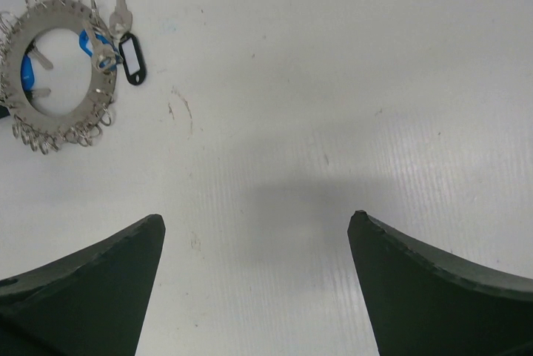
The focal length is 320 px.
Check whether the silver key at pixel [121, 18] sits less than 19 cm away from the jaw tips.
No
